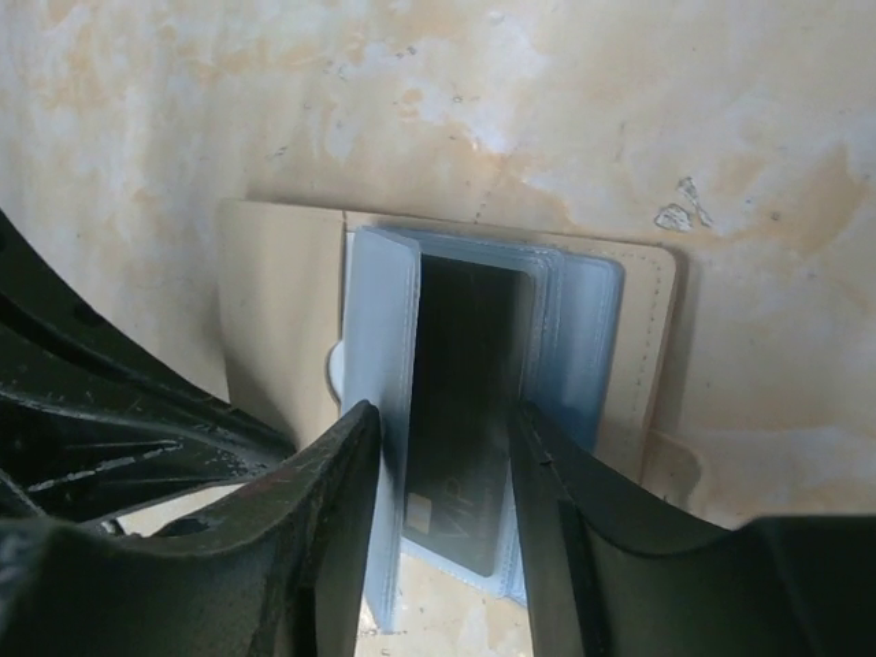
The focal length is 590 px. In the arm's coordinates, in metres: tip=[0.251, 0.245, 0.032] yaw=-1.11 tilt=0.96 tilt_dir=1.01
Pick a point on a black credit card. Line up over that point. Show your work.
Black credit card: at (464, 342)
Going straight down, the gripper lands at: (454, 411)
Error right in the picture ≈ 0.004 m
Error up in the picture ≈ 0.018 m
Picture right, in the arm's axes = (cos(yaw), sin(yaw)) = (cos(-1.11), sin(-1.11)) = (0.445, -0.896)
Picture up, in the arm's axes = (-sin(yaw), cos(yaw)) = (0.896, 0.445)
Move = error right × picture right + error up × picture up = 0.004 × (0.445, -0.896) + 0.018 × (0.896, 0.445) = (0.018, 0.004) m
Goal = tip + move = (0.251, 0.245) + (0.018, 0.004) = (0.269, 0.249) m
Distance to move = √(0.018² + 0.004²) = 0.018 m
Lined up before the move (within 0.02 m)? 0.018 < 0.02, so yes
